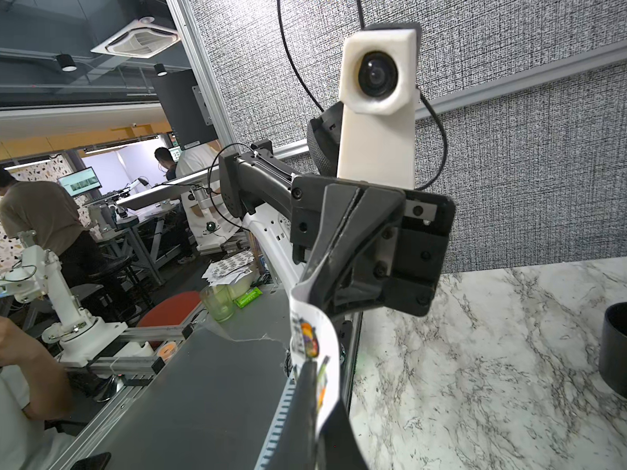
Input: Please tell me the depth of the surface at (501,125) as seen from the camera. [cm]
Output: 59.3cm.
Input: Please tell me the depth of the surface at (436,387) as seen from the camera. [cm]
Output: 45.7cm.
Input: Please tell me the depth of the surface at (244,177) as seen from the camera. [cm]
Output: 41.7cm.
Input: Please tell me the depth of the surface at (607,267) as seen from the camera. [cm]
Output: 55.9cm.
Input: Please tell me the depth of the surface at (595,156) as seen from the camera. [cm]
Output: 56.6cm.
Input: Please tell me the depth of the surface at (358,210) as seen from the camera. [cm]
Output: 13.4cm.
